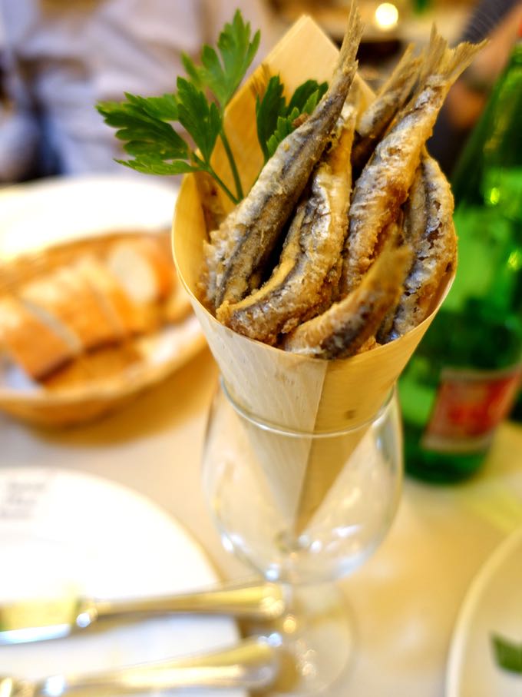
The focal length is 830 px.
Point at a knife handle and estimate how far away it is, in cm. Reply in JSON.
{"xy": [201, 602], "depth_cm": 39.5}
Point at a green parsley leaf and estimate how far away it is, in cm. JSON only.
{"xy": [226, 61], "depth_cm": 31.4}
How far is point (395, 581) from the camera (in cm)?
43.5
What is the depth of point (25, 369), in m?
0.51
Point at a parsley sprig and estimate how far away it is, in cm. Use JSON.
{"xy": [206, 111], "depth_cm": 29.1}
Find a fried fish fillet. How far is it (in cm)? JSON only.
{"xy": [398, 160], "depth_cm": 26.6}
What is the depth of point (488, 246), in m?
0.46
